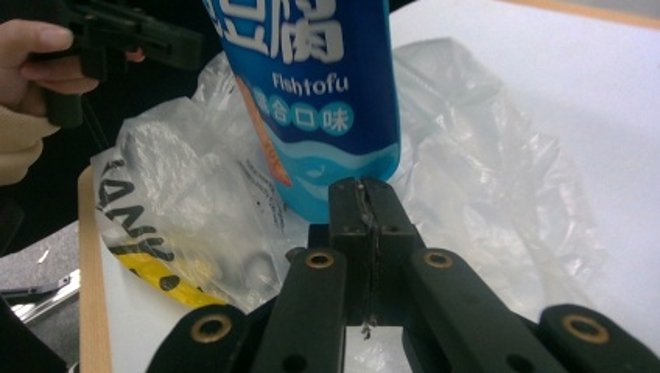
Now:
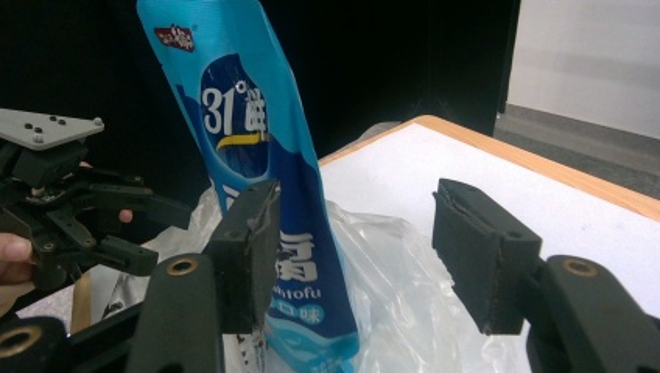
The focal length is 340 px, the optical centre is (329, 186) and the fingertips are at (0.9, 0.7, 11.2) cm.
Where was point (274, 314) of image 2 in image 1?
[290, 138]
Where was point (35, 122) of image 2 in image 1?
out of view
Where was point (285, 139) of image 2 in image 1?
out of view
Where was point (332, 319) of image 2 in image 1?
[364, 124]
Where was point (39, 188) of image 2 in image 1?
out of view
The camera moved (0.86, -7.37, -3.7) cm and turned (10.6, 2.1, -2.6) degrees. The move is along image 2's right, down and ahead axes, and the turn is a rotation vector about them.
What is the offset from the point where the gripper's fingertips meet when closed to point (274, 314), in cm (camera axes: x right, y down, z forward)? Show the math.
Same point in image 1: (290, 138)
Lens distortion: small
Without the rotation = (290, 138) rotated by (-10.6, -2.1, 2.6) degrees = (278, 199)
Shift in y = 199 - 314 = -115 px
Pixels from centre = 199 - 186 = 13 px
Depth = (focal length * move down - pixels from centre * move ahead) / shift = (340 * (-7.37) - 13 * (-3.7)) / (-115) = (-2505.8 - (-48.1)) / (-115) = -2457.7 / (-115) = 21.4 cm
Right of the camera = (x - centre x) * depth / focal length = (274 - 329) * 21.4 / 340 = -3.5 cm
Down from the camera = (y - centre y) * depth / focal length = (314 - 186) * 21.4 / 340 = 8.1 cm
From the fingertips = (right, down, depth) - fingertips = (-3.5, 8.1, 21.4) - (0.9, 0.7, 11.2) = (-4.4, 7.4, 10.2) cm
Would closing now pinch that exact spot? no
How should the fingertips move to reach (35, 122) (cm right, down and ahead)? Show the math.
Same point in image 1: out of view, so can't triangulate
Depth by eye ~ 23.4 cm
Right of the camera ~ -20.5 cm
Down from the camera ~ -4.5 cm
From the fingertips = (right, down, depth) - fingertips = (-20.5, -4.5, 23.4) - (0.9, 0.7, 11.2) = (-21.4, -5.2, 12.2) cm
Would closing now pinch that exact spot? no
